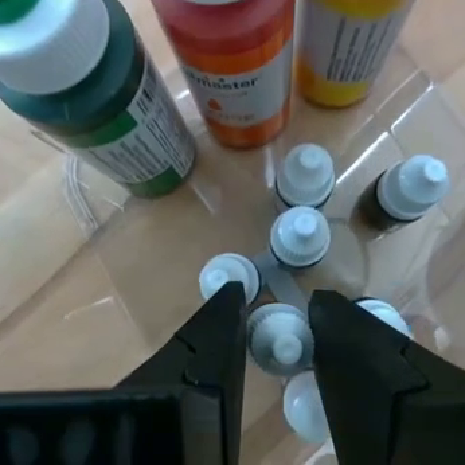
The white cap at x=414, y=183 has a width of 22 millimeters.
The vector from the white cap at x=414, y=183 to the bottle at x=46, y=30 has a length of 98 millimeters.
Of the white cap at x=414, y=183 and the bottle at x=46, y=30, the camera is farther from the white cap.
